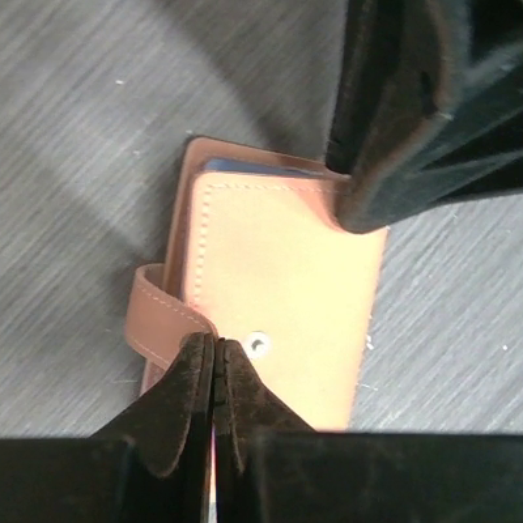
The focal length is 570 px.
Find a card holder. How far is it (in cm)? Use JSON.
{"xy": [264, 281], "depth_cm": 17.0}
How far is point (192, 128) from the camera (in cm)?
17.9
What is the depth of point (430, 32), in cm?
8.8
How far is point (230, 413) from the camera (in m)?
0.088
